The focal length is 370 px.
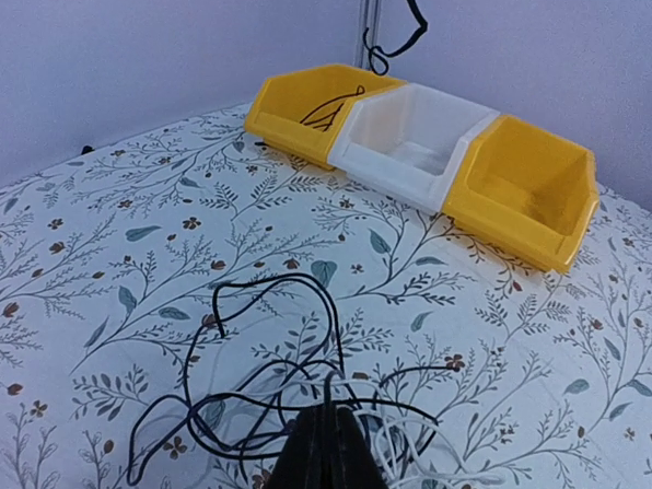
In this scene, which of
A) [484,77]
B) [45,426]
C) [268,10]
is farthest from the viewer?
[484,77]

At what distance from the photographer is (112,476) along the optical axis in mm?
146

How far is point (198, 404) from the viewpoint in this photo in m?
0.187

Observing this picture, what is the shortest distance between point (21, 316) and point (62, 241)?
0.288 feet

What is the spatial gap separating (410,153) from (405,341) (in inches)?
10.97

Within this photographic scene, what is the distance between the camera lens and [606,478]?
0.151 metres

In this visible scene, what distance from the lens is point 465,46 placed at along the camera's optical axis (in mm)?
571

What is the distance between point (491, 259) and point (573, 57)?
41.6cm

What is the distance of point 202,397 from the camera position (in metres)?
0.191

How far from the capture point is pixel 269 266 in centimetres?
27.7

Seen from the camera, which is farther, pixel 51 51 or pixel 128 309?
pixel 51 51

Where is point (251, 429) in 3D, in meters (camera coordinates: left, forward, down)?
(0.040, 0.180, 0.099)

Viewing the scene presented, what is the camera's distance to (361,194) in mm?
366

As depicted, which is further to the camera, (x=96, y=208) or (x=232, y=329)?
(x=96, y=208)

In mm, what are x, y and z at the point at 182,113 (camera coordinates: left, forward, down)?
(221, 518, -200)

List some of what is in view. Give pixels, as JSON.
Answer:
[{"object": "white bin", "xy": [400, 155]}]

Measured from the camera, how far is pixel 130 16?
0.377m

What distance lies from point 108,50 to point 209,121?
0.176m
